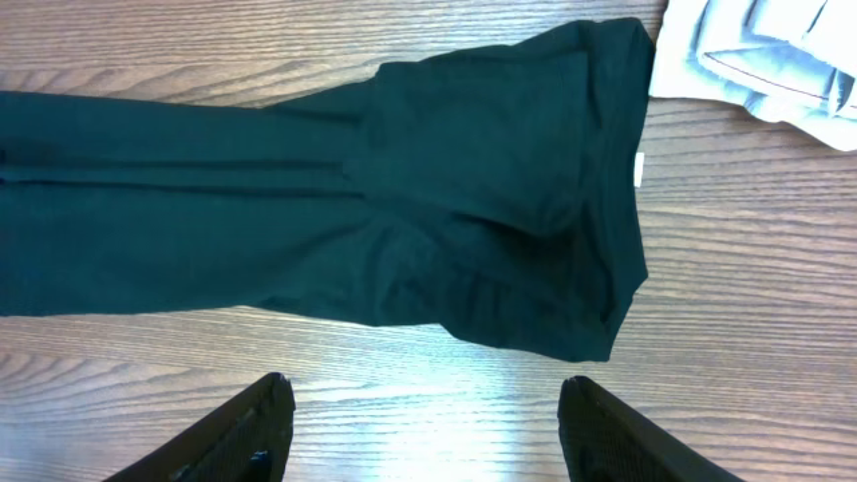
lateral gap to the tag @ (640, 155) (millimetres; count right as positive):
+164
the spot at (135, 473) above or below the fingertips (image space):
below
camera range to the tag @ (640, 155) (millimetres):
332
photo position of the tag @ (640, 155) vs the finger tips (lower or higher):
higher
